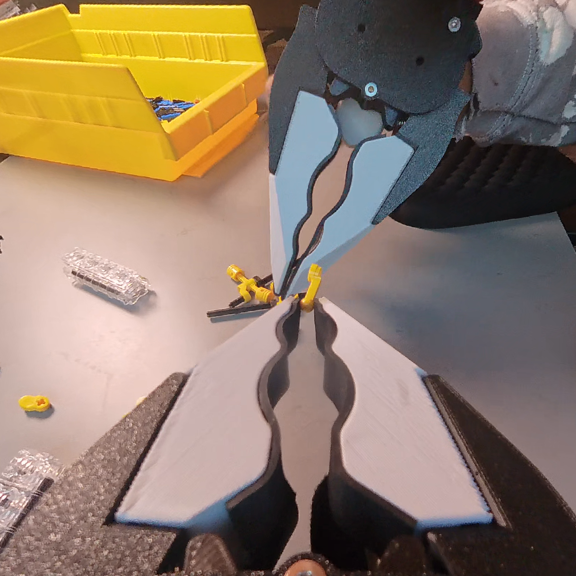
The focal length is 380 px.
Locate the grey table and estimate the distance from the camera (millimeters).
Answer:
(448, 306), 254 millimeters

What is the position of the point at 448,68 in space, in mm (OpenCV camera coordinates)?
(76, -99, 188)

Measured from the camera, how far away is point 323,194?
37.7 cm

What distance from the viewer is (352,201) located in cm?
20.5

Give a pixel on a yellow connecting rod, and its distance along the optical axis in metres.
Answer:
(312, 280), 0.159 metres

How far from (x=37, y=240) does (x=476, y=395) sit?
1.222 feet

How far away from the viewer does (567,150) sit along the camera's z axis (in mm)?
1681

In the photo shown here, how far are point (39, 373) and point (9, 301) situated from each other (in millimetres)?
85

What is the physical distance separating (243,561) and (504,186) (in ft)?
1.088

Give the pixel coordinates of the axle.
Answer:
(232, 310)

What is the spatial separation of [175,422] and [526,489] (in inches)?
2.78

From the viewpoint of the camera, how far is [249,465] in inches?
2.73

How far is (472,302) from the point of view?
0.832 feet

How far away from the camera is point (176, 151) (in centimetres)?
38.4

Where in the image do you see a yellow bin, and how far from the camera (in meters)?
[80,85], 0.368 meters

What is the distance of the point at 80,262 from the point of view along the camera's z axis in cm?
29.7

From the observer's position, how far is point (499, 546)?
53 millimetres

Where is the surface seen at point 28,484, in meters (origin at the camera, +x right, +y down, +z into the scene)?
(-0.119, 0.092, 0.173)
